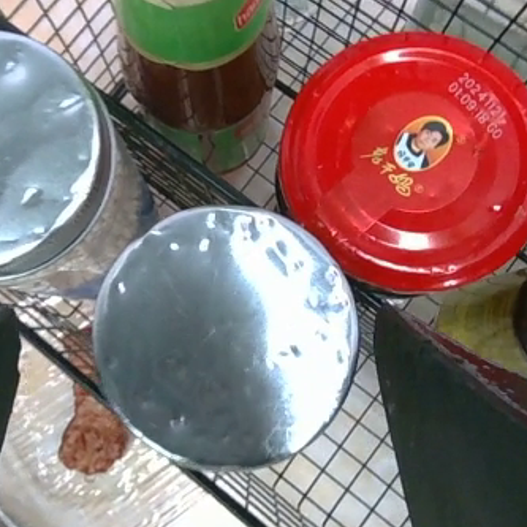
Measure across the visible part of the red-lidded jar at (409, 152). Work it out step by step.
Physical span ≈ 6.4 cm
Edges: (322, 68), (513, 253)
Apparent span = √((513 - 322)² + (253 - 68)²) = 266 px
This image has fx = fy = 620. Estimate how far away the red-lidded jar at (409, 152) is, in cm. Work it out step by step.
Depth = focal length · physical span / apparent span = 620 · 6.4 / 266 = 14.9 cm
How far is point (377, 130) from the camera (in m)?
0.151
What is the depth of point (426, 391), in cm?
11.4
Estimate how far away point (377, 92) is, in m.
0.152
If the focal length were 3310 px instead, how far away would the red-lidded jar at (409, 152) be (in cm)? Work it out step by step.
Depth = focal length · physical span / apparent span = 3310 · 6.4 / 266 = 79.6 cm
